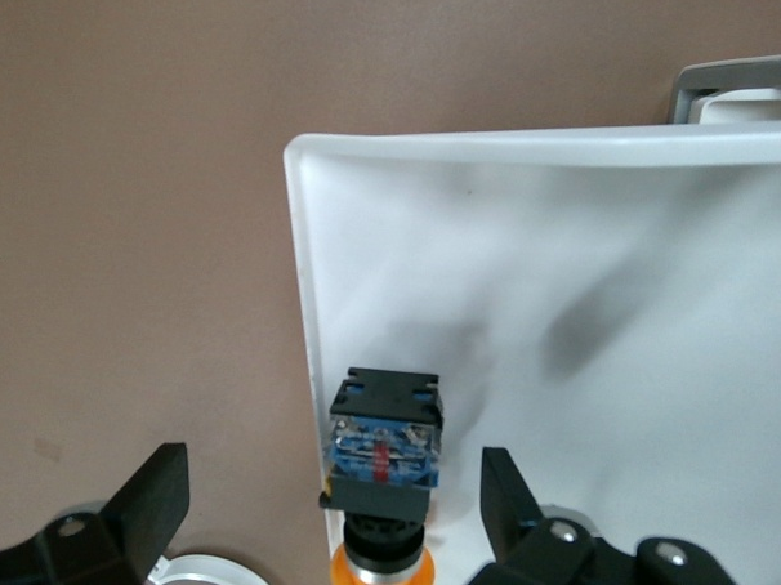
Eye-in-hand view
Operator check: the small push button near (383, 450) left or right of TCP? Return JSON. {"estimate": "right"}
